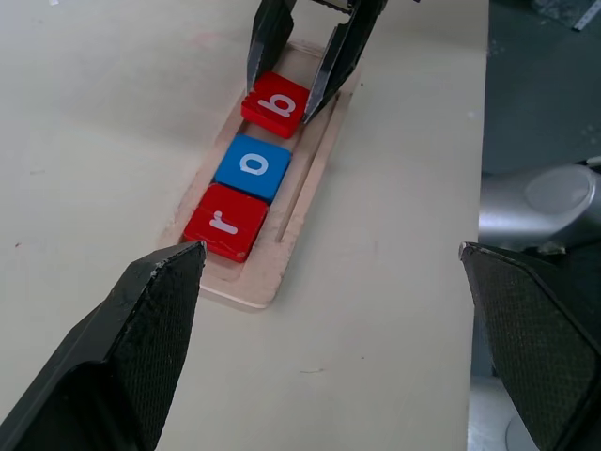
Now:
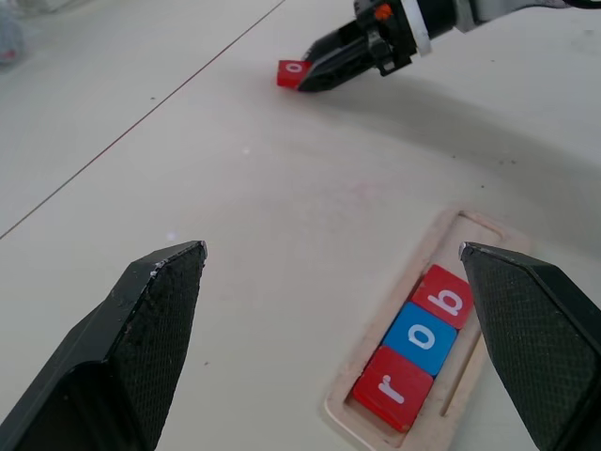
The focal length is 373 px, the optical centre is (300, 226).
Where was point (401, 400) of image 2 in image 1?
[234, 231]
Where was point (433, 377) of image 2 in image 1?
[267, 203]
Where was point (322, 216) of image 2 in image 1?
[148, 62]
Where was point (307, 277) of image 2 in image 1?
[130, 127]
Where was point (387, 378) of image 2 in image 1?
[218, 213]
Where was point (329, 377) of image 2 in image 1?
[157, 223]
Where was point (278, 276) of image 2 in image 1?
[94, 130]
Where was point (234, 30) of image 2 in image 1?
out of view
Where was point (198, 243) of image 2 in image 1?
on the gripper
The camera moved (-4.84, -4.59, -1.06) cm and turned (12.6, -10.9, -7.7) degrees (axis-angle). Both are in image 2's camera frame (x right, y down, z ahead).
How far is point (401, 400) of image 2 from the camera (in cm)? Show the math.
Same point in image 1: (234, 231)
Lens distortion: small
With the camera's turn undone = (234, 231) rotated by (-12.6, 10.9, 7.7) degrees = (299, 310)
Shift in x = 299 - 401 = -102 px
Pixels from centre = 299 - 300 = -1 px
Depth = (focal length * move right - pixels from centre * move ahead) / shift = (373 * (-4.84) - (-1) * (-1.06)) / (-102) = (-1805.32 - 1.06) / (-102) = -1806.38 / (-102) = 17.7 cm
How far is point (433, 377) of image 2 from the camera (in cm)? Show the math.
Same point in image 1: (267, 203)
Lens distortion: small
With the camera's turn undone = (267, 203) rotated by (-12.6, 10.9, 7.7) degrees = (336, 286)
Shift in x = 336 - 433 = -97 px
Pixels from centre = 336 - 300 = 36 px
Depth = (focal length * move right - pixels from centre * move ahead) / shift = (373 * (-4.84) - 36 * (-1.06)) / (-97) = (-1805.32 - (-38.16)) / (-97) = -1767.16 / (-97) = 18.2 cm
